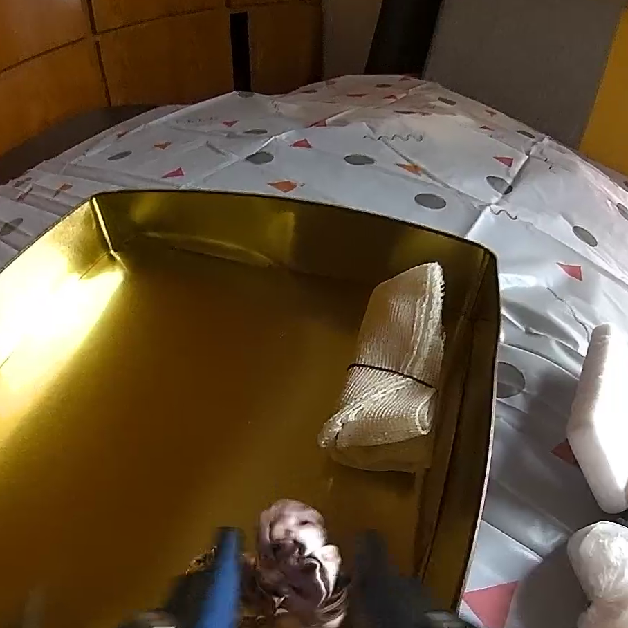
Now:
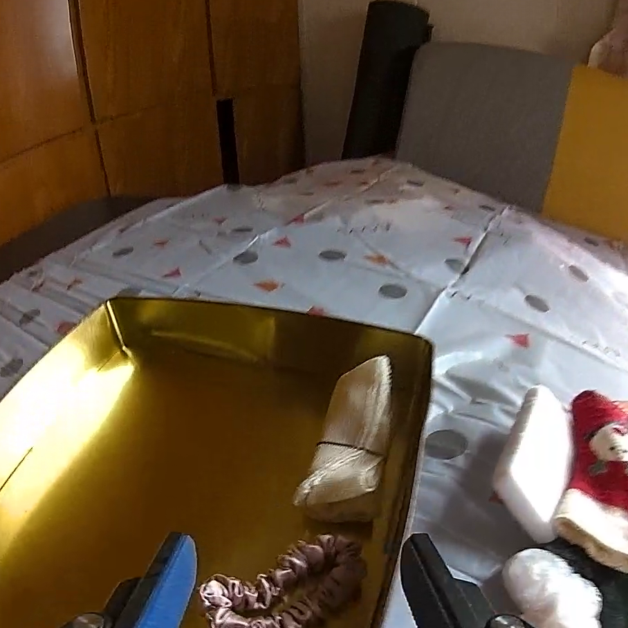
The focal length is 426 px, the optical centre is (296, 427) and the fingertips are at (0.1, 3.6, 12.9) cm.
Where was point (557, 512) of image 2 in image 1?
out of view
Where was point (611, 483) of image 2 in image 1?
out of view
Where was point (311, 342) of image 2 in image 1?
[340, 243]
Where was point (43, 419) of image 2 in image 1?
[13, 337]
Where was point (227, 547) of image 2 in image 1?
[228, 498]
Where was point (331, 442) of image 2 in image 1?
[368, 366]
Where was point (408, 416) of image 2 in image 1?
[453, 341]
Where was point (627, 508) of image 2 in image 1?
out of view
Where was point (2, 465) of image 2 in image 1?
out of view
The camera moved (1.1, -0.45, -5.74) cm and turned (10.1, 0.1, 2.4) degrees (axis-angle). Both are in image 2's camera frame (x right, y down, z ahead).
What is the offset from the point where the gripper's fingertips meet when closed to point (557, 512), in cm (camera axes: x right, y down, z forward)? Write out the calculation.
In image 1: out of view, so can't triangulate
Estimated depth ≈ 20.3 cm
Right of the camera ≈ 14.6 cm
Down from the camera ≈ 4.7 cm
From the fingertips = (right, down, depth) - fingertips = (14.6, 4.7, 20.3) - (0.1, 3.6, 12.9) = (14.5, 1.1, 7.4) cm
If I closed now, would that point be between the fingertips? no
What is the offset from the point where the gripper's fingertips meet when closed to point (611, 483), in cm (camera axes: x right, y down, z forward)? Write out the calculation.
In image 1: out of view, so can't triangulate
Estimated depth ≈ 20.5 cm
Right of the camera ≈ 19.2 cm
Down from the camera ≈ 3.4 cm
From the fingertips = (right, down, depth) - fingertips = (19.2, 3.4, 20.5) - (0.1, 3.6, 12.9) = (19.1, -0.2, 7.6) cm
If I closed now, would that point be between the fingertips? no
